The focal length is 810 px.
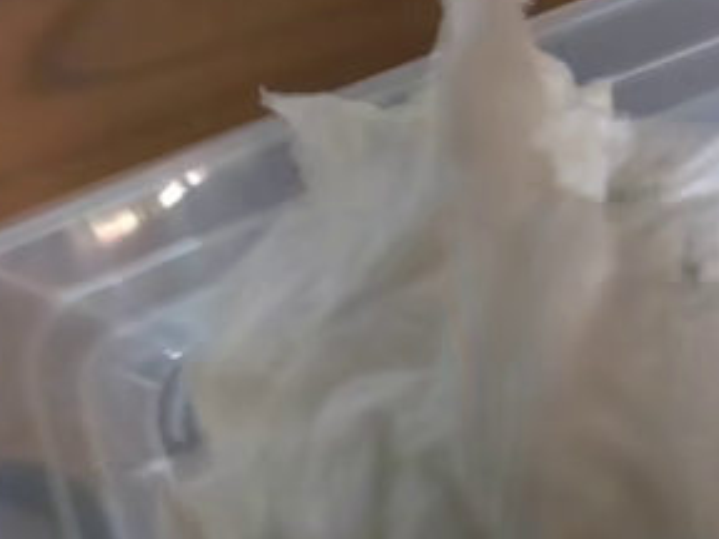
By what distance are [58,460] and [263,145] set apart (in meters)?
0.14

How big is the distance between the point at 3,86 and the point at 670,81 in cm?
24.0

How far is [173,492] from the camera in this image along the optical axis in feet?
0.84

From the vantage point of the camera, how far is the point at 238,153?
0.623ft

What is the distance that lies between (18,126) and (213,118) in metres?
0.07

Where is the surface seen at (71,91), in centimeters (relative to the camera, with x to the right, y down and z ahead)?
(-10.6, -6.6, 31.7)

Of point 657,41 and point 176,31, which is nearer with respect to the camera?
point 657,41

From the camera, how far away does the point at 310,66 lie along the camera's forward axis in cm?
30.9

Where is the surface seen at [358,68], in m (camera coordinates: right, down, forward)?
(0.000, -0.074, 0.307)

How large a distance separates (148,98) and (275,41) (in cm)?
5.2

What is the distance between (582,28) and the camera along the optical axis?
0.657 feet

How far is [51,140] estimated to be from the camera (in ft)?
1.02

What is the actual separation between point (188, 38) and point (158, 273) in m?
0.14

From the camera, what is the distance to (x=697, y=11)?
20.4cm

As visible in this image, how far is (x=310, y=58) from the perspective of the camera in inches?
12.21

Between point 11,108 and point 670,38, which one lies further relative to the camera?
point 11,108

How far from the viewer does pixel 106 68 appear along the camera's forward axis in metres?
0.32

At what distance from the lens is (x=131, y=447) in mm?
266

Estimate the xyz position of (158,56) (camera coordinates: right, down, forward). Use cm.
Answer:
(-7.4, -7.9, 31.8)

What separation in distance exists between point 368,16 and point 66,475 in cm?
19.5
